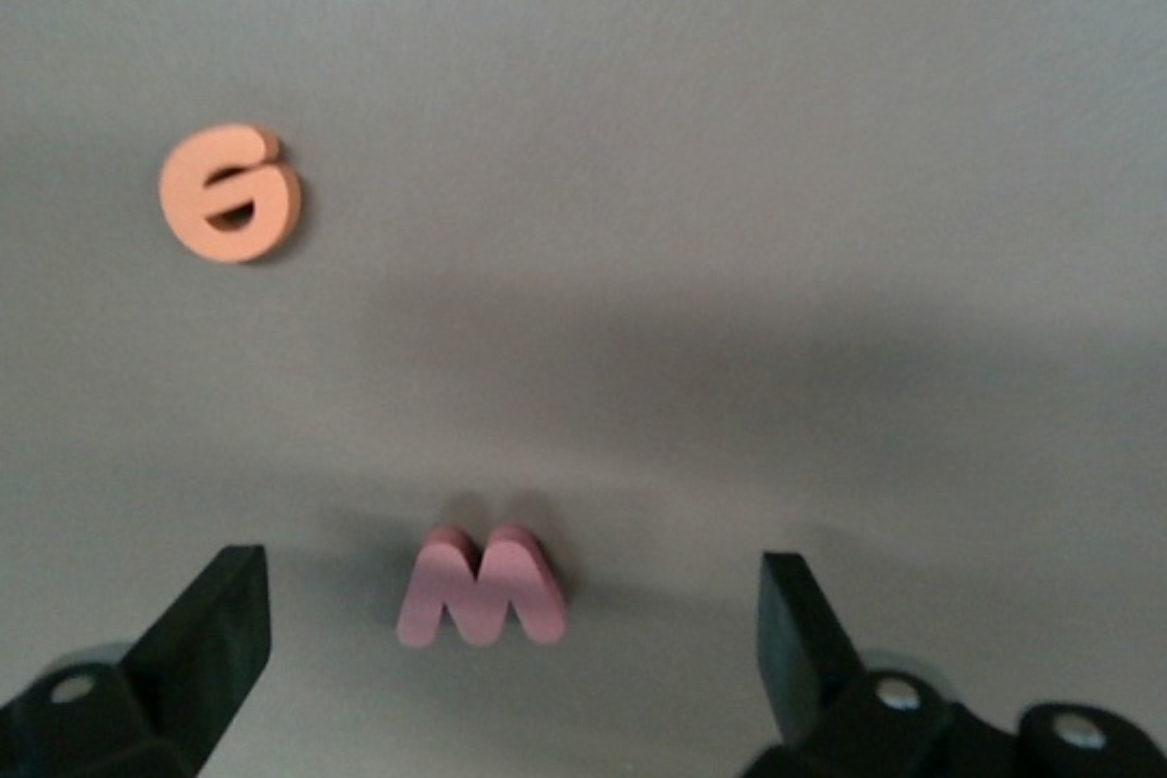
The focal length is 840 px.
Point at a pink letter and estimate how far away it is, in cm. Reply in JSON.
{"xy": [515, 578], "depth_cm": 17.5}
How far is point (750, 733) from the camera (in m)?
0.187
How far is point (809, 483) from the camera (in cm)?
17.6
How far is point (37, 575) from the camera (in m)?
0.185
